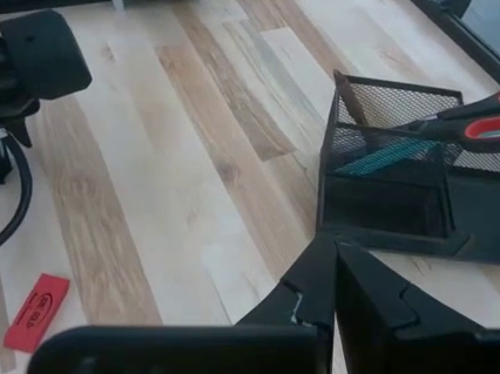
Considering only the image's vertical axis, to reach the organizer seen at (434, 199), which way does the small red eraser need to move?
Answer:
Up.
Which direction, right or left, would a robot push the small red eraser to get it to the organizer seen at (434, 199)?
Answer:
Right.
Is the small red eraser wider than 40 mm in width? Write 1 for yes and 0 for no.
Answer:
0
